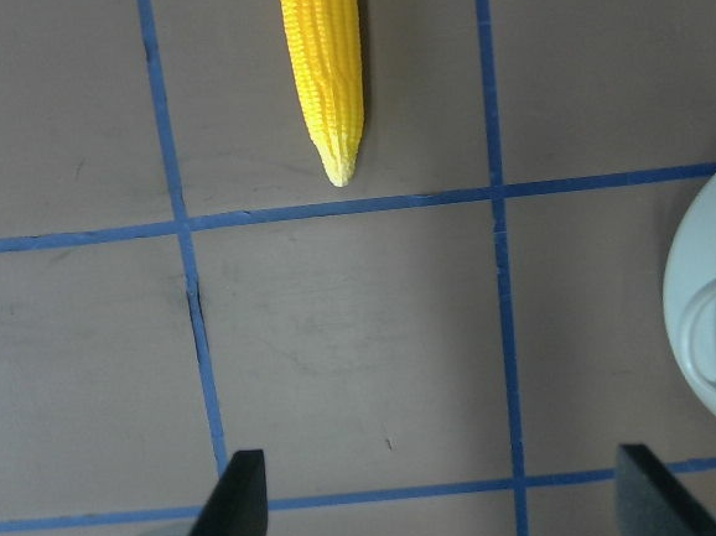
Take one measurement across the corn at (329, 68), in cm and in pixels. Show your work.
Physical span ~ 4.5 cm
Endpoints: (294, 73), (360, 65)
Span in pixels = sqrt((360 - 294)**2 + (73 - 65)**2) = 66 px
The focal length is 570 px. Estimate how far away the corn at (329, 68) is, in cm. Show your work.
Distance from the camera = focal length * physical span / span in pixels = 570 * 4.5 / 66 = 38.9 cm
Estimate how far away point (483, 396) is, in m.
0.46
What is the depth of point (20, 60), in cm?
41.8
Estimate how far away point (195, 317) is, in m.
0.45
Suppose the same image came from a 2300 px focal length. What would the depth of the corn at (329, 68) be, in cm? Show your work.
Distance from the camera = focal length * physical span / span in pixels = 2300 * 4.5 / 66 = 156.8 cm
